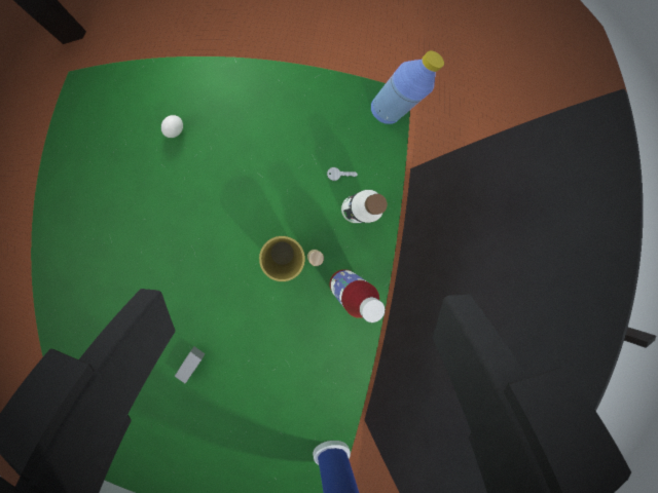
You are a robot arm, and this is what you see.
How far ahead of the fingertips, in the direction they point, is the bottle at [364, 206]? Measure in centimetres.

It's 30.1 centimetres.

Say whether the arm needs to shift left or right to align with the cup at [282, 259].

Left.

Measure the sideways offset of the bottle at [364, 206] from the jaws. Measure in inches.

Should be 2.6 inches right.

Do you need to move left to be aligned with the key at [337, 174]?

No

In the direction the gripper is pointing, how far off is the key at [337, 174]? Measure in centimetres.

Looks like 41.8 centimetres.

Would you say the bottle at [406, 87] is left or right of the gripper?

Right, I think.

